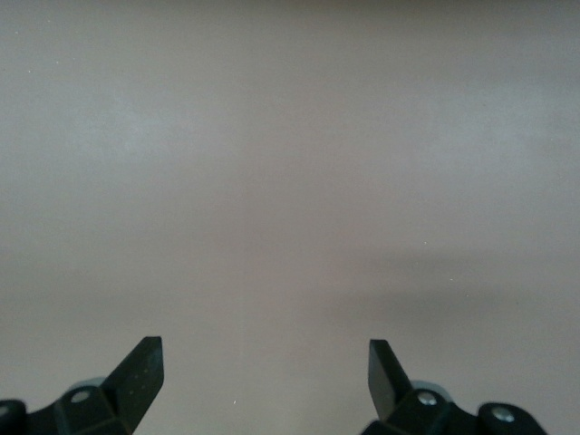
I'd like the distance from the camera to point (527, 33).
=> About 54.4cm.
Which has the lower depth value, point (174, 158) or point (499, 411)?
=> Point (499, 411).
what depth is point (162, 249) at
=> About 56.7cm.
Find the depth of point (39, 259).
=> About 56.3cm.
Point (507, 191) — depth?
=> About 57.1cm.
What is the depth value of point (309, 389)?
=> About 60.0cm.
